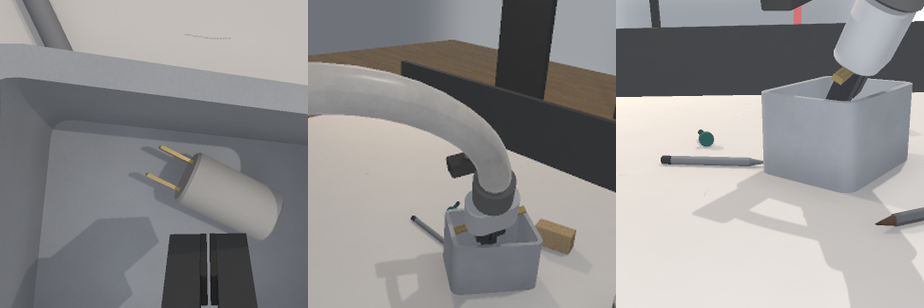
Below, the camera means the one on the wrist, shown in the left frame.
Could you estimate how far the charger at [226, 195] is from the camera?
14.9 cm
Looking at the image, how far left or right of the fingertips is the charger at [226, 195]?
0.8 cm right
